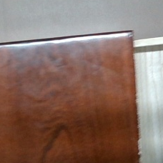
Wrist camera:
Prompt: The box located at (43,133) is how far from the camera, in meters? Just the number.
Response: 0.364

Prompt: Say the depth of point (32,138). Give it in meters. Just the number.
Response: 0.365

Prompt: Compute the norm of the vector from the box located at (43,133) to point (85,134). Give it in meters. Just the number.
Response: 0.056

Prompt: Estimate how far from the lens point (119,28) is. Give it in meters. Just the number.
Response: 0.551

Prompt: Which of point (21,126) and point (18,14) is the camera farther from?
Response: point (18,14)

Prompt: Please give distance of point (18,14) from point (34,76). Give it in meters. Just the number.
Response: 0.243

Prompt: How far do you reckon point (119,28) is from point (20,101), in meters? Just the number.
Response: 0.279

